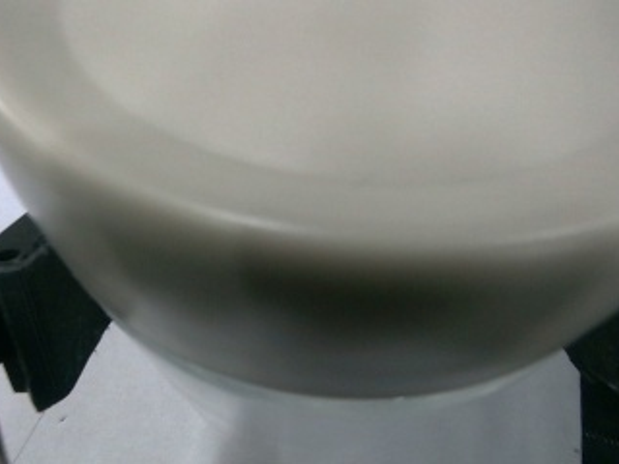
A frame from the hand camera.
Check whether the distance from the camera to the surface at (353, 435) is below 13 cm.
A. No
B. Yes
A.

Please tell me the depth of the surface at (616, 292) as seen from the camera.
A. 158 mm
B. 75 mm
B.

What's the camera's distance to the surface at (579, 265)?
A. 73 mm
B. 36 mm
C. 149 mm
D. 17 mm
A.

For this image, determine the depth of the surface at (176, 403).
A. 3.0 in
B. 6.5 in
B.

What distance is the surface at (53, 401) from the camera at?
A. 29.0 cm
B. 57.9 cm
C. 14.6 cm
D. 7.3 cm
D.

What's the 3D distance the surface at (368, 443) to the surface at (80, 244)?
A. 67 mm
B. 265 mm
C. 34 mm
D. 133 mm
D.

